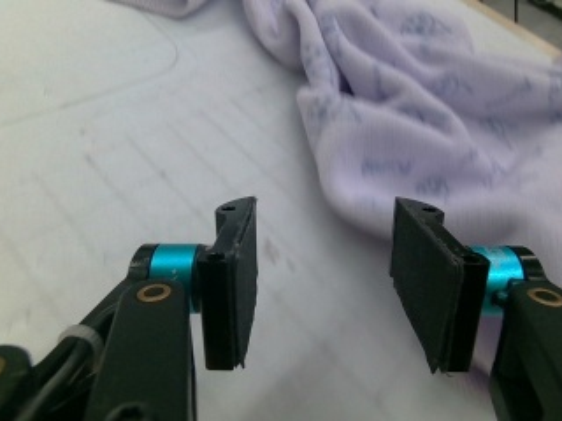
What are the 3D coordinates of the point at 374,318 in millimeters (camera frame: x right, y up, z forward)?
(36, -41, 145)

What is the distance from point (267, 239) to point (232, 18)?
17.3 cm

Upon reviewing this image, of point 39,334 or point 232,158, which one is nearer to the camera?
point 39,334

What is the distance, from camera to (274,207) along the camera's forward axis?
0.165 metres

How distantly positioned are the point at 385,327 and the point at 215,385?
0.066 metres

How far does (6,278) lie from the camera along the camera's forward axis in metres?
0.121

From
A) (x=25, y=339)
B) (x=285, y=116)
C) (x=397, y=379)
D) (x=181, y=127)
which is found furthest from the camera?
(x=285, y=116)

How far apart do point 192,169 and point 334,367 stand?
0.324 feet

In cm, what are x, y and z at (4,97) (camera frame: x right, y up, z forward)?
(-11.9, 4.9, 16.5)

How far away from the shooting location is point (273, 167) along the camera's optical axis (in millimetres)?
180

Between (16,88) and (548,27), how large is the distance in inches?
120.95

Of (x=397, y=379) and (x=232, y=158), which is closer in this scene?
(x=397, y=379)

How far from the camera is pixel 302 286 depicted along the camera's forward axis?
0.146 metres

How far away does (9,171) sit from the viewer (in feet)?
0.474

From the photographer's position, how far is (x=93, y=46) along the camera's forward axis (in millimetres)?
200

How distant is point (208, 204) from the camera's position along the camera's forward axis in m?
0.158

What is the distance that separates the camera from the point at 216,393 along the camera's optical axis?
4.59 inches

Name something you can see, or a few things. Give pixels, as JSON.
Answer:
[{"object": "cloth", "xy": [487, 132]}]
